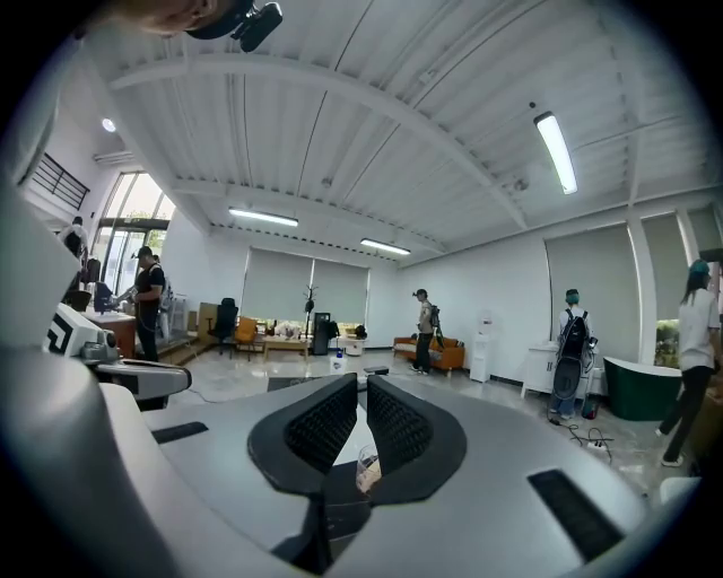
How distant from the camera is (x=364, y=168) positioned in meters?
1.891

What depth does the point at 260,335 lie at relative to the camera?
11.208 feet

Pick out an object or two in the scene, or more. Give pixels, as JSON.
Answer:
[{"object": "glass cup", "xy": [366, 464]}]

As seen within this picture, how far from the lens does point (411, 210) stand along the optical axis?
2.722 meters

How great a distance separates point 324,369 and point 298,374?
546 mm

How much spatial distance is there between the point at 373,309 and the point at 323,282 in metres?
1.738

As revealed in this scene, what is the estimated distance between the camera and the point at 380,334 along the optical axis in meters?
5.329

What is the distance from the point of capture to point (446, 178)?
1.883 metres

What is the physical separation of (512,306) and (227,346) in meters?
6.121

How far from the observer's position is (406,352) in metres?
4.056

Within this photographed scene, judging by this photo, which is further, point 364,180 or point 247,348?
point 247,348

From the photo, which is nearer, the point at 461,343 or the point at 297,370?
the point at 297,370

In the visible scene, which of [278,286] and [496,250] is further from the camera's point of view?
[278,286]

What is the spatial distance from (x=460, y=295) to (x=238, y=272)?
17.757ft

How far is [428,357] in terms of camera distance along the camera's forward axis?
314.3cm

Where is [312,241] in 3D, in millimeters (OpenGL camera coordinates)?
(-1351, 1385, -4441)

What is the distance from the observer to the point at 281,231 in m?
3.906

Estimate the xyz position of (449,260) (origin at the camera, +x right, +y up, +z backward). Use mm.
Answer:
(2171, 791, -3957)
